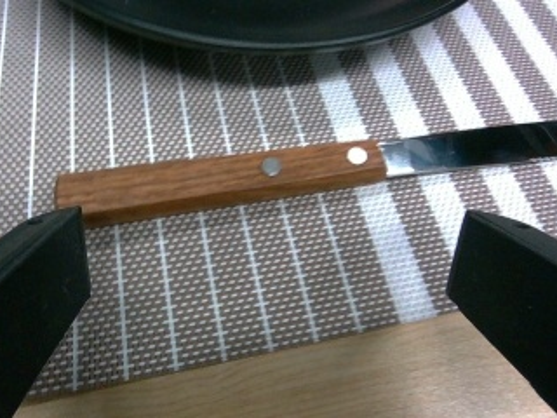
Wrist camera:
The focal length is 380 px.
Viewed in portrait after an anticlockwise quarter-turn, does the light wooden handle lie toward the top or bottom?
bottom
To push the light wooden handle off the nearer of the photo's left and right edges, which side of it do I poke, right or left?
right
